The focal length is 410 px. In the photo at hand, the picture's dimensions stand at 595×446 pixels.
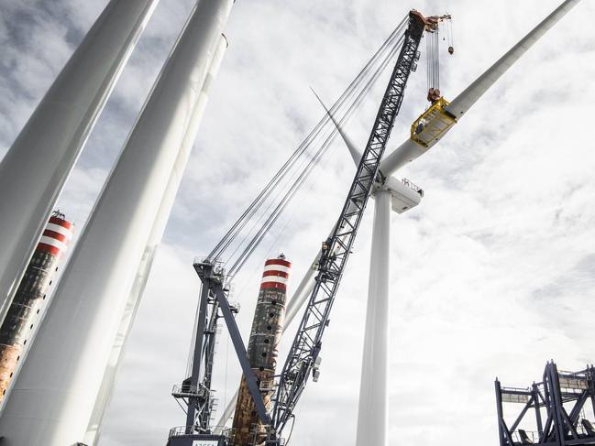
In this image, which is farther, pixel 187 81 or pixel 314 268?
pixel 314 268

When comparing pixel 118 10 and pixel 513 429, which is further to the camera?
pixel 513 429

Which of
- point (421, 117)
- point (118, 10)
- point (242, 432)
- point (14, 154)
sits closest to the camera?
point (14, 154)

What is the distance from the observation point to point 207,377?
1384 inches

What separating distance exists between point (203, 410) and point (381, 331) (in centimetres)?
1588

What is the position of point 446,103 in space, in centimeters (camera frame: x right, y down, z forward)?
(1441, -1156, 3972)

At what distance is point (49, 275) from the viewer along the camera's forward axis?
4166 cm

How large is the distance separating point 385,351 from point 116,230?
25341 mm

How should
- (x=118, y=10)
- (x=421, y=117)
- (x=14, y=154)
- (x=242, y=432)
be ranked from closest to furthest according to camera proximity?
(x=14, y=154) → (x=118, y=10) → (x=242, y=432) → (x=421, y=117)

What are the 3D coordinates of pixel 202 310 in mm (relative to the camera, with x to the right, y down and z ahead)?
(-8746, 7989, 37562)

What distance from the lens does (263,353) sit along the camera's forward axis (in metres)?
35.4

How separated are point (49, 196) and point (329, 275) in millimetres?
29875

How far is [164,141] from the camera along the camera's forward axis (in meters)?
13.9

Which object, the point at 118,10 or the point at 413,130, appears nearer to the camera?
the point at 118,10

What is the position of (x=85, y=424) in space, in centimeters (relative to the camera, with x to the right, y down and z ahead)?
(-588, 560, 1138)

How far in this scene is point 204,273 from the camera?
3900cm

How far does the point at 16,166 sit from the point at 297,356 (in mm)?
29912

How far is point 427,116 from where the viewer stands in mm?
39844

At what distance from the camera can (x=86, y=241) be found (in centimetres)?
1228

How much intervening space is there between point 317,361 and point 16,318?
27.9 meters

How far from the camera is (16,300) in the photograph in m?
37.9

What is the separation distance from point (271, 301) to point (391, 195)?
55.0 ft

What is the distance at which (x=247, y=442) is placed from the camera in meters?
32.8
